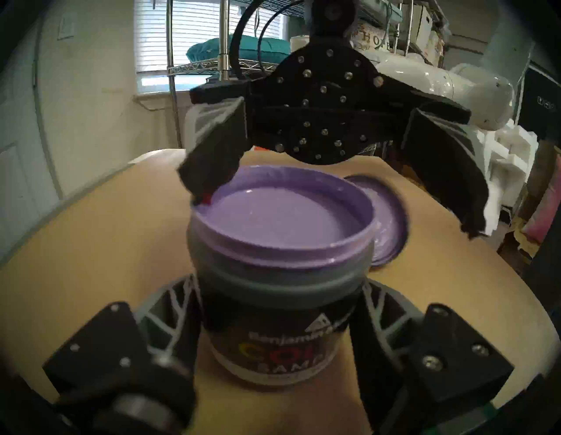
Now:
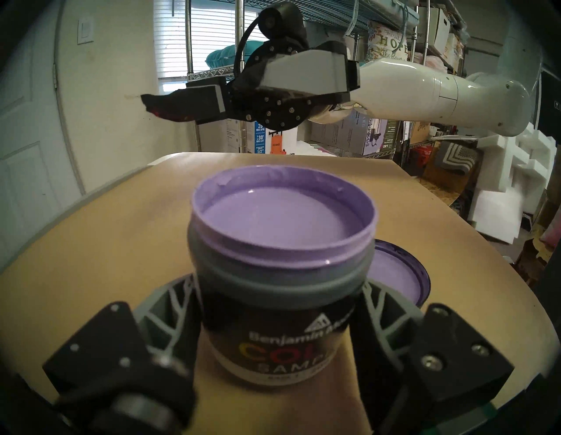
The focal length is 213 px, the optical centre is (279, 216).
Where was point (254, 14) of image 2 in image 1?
[237, 8]
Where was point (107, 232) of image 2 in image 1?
[91, 238]
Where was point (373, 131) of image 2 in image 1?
hidden
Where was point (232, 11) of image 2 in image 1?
[216, 5]
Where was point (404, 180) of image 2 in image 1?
[393, 177]
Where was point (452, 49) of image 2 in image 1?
[433, 46]
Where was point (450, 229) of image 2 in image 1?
[441, 225]
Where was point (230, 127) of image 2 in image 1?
hidden
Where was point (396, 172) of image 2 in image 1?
[384, 169]
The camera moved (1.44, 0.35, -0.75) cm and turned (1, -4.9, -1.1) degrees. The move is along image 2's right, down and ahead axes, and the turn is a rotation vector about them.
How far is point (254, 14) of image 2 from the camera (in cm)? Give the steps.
Same point in image 1: (237, 8)
Lens distortion: too large to triangulate
Depth by eye ≈ 95.6 cm
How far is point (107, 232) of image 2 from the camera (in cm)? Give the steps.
Same point in image 1: (91, 238)
Lens distortion: too large to triangulate
Depth by eye ≈ 18.3 cm
